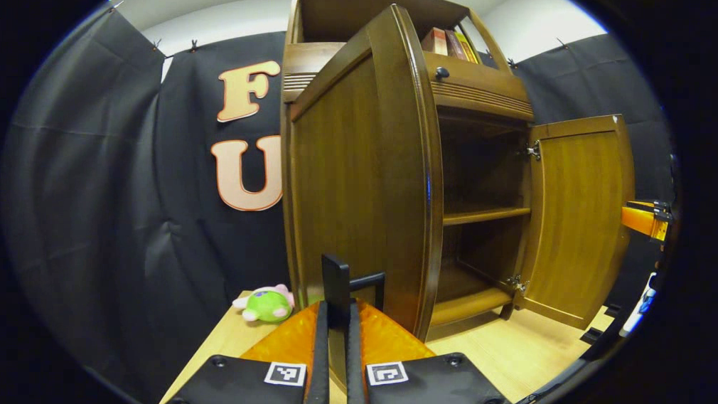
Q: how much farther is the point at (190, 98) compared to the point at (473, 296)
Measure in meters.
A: 0.191 m
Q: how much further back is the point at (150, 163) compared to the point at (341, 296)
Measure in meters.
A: 0.501 m
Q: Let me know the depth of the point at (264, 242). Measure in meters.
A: 0.912 m
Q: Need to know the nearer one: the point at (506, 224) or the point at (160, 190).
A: the point at (506, 224)
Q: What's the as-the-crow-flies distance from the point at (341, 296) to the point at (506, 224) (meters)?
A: 0.634 m
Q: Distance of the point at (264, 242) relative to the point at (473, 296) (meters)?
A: 0.843 m
